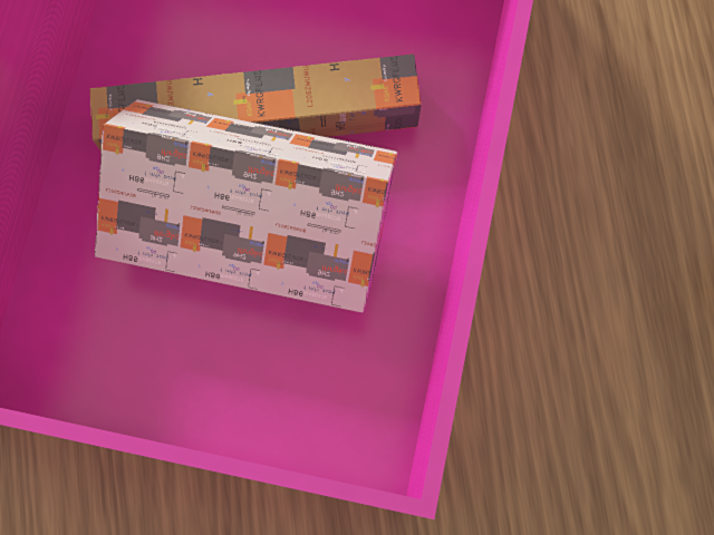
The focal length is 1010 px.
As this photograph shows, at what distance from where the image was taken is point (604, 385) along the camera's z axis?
26.06 inches

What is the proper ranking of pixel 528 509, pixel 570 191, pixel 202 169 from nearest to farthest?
pixel 202 169
pixel 528 509
pixel 570 191

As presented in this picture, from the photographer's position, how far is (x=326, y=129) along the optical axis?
68.4 centimetres

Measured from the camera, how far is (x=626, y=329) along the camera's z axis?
670 millimetres

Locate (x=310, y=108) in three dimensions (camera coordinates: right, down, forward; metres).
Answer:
(-0.030, -0.104, 0.658)

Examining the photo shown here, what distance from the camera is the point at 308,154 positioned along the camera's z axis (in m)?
0.61

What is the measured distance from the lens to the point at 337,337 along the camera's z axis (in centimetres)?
66.7

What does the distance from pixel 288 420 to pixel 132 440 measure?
0.18 metres

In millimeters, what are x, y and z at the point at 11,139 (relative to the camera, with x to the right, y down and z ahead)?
(-214, -79, 624)

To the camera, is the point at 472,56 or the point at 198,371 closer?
the point at 198,371

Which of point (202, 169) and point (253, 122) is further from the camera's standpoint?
point (253, 122)

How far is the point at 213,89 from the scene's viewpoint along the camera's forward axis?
0.66 metres

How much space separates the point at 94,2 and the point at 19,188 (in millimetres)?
155

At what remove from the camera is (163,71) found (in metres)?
0.71

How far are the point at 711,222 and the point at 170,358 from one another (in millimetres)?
376

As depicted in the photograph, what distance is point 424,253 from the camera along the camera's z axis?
0.68 meters

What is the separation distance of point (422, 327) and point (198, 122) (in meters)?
0.20
